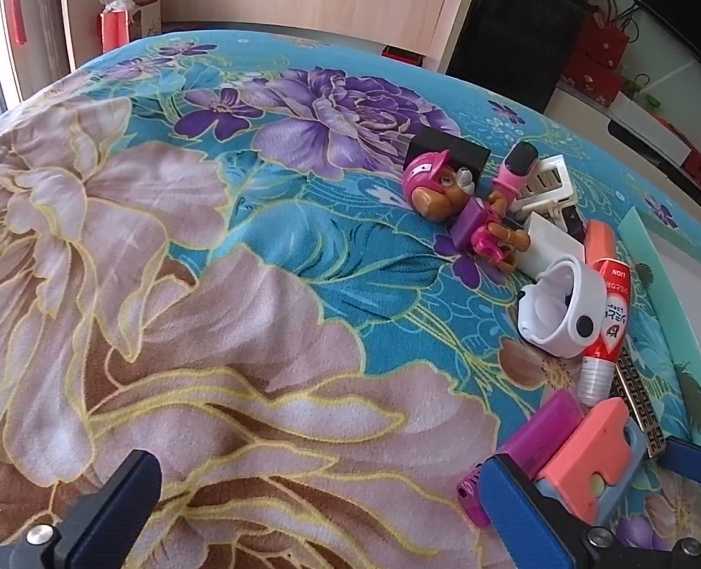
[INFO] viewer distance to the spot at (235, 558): 9.5 centimetres
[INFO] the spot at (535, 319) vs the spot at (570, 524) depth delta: 11.5 centimetres
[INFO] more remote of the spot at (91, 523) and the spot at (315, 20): The spot at (315, 20)
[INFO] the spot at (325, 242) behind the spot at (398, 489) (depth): 6.6 centimetres
